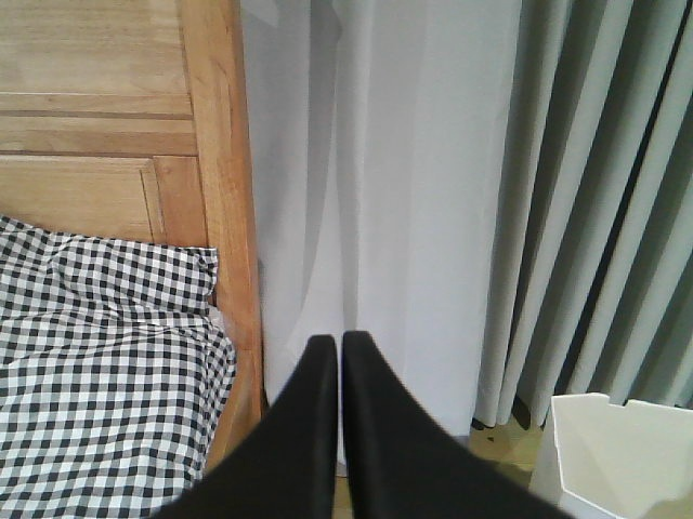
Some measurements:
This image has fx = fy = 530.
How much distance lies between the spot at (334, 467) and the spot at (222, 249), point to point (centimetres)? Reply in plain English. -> The direct distance between the spot at (334, 467) and the spot at (222, 249) works out to 74.9 centimeters.
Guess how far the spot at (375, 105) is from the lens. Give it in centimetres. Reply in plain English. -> The camera sees the spot at (375, 105) at a depth of 77.8 centimeters.
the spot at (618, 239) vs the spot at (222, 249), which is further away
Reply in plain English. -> Between the spot at (618, 239) and the spot at (222, 249), the more distant from the lens is the spot at (618, 239).
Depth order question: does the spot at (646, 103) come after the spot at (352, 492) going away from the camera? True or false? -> true
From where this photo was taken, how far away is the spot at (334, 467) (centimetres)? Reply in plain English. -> As far as I can tell, the spot at (334, 467) is 8.3 centimeters from the camera.
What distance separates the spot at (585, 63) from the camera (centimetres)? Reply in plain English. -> As far as I can tell, the spot at (585, 63) is 85.5 centimeters from the camera.
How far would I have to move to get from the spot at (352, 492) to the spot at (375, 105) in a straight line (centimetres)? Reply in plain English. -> The estimated distance from the spot at (375, 105) to the spot at (352, 492) is 73.7 centimeters.
